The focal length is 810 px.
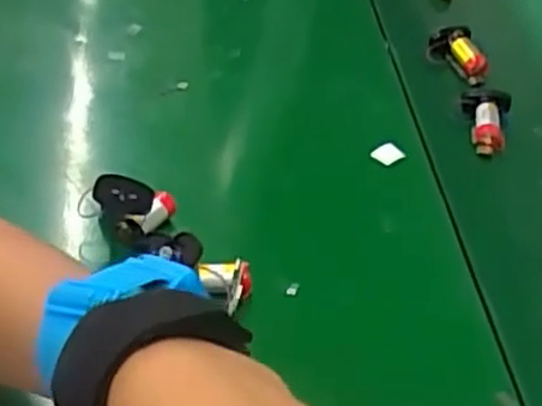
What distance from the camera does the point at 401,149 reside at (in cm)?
54.6

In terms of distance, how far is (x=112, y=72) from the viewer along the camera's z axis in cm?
55.0

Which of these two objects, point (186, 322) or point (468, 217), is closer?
point (186, 322)

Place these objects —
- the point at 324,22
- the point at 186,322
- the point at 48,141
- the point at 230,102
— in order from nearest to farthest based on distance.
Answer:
the point at 186,322 < the point at 48,141 < the point at 230,102 < the point at 324,22

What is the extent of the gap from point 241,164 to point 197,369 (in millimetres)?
326

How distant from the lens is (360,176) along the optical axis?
1.753ft

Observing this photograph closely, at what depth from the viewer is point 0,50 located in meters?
0.543

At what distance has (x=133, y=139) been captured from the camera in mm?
518

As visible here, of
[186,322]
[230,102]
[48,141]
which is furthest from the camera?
[230,102]

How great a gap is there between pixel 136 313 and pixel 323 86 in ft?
1.209

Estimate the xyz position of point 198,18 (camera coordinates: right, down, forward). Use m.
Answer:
(-0.056, -0.144, 0.622)

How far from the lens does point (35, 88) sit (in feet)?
1.709

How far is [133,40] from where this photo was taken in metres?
0.583

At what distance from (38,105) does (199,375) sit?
1.135 feet

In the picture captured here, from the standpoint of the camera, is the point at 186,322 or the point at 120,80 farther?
the point at 120,80

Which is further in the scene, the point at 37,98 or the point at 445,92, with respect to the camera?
the point at 445,92

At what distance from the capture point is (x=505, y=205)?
52.7 centimetres

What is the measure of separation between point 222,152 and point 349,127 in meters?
0.088

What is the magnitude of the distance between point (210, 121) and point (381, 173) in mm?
120

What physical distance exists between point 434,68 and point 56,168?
0.295 m

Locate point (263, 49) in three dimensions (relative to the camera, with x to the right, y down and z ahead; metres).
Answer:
(-0.006, -0.115, 0.600)

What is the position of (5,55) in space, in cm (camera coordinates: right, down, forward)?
(-18.1, -10.1, 53.9)

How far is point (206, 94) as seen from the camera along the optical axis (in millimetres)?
559
